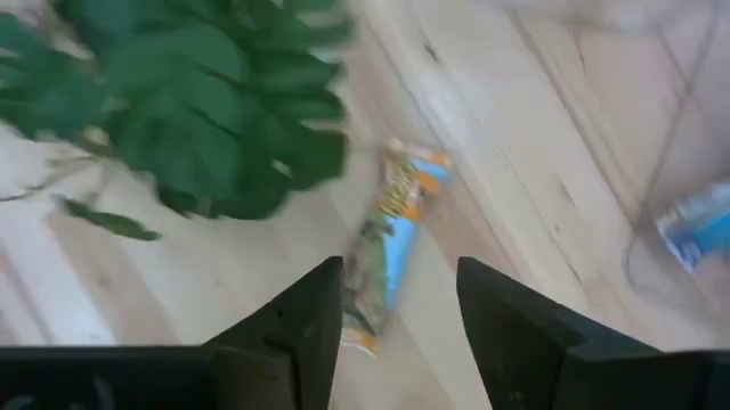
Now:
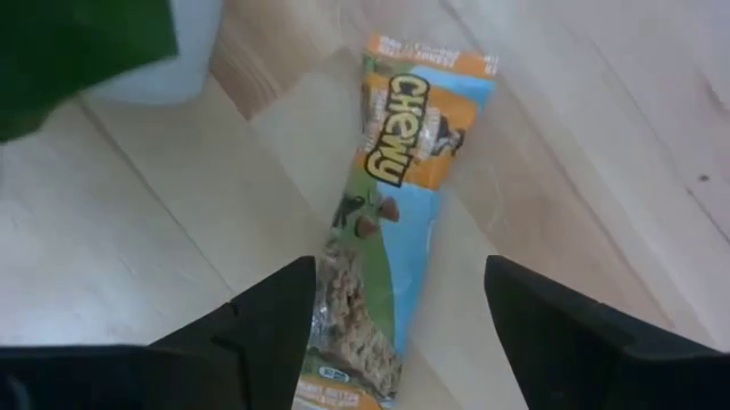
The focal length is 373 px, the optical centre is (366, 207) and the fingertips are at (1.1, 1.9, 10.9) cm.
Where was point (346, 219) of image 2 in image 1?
[365, 232]
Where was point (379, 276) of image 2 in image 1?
[381, 264]
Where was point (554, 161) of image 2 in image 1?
[481, 214]
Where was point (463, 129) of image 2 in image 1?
[431, 192]
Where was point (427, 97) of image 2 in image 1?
[414, 174]
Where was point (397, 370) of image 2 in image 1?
[385, 319]
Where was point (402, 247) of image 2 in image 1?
[396, 250]
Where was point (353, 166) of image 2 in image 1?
[372, 205]
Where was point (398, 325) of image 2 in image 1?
[389, 293]
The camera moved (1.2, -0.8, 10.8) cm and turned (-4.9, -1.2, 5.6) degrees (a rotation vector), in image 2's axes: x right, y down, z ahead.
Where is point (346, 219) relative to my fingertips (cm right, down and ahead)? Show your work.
Same point in image 1: (365, 232)
Lens distortion: small
Without the rotation = (365, 232) rotated by (4.9, 1.2, -5.6) degrees = (374, 200)
Disparity in x = 374 - 346 = 28 px
Pixels from centre = 374 - 366 = 8 px
Depth = (focal length × move right - pixels from centre × move ahead) / disparity = (373 × 1.2 - 8 × 10.8) / 28 = (447.6 - 86.4) / 28 = 361.2 / 28 = 12.9 cm
Right of the camera = (x - centre x) × depth / focal length = (346 - 366) × 12.9 / 373 = -0.7 cm
Down from the camera = (y - centre y) × depth / focal length = (219 - 207) × 12.9 / 373 = 0.4 cm
From the fingertips = (right, down, depth) - fingertips = (-0.7, 0.4, 12.9) - (1.1, 1.9, 10.9) = (-1.8, -1.5, 2.0) cm
Between the fingers? no
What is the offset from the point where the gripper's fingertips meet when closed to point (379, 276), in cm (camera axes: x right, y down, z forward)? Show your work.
Same point in image 1: (381, 264)
Lens distortion: small
Without the rotation = (381, 264) rotated by (4.9, 1.2, -5.6) degrees = (393, 230)
Disparity in y = 230 - 276 = -46 px
Pixels from centre = 230 - 207 = 23 px
Depth = (focal length × move down - pixels from centre × move ahead) / disparity = (373 × (-0.8) - 23 × 10.8) / (-46) = (-298.4 - 248.4) / (-46) = -546.8 / (-46) = 11.9 cm
Right of the camera = (x - centre x) × depth / focal length = (379 - 366) × 11.9 / 373 = 0.4 cm
Down from the camera = (y - centre y) × depth / focal length = (276 - 207) × 11.9 / 373 = 2.2 cm
From the fingertips = (right, down, depth) - fingertips = (0.4, 2.2, 11.9) - (1.1, 1.9, 10.9) = (-0.7, 0.3, 1.0) cm
Between the fingers? maybe
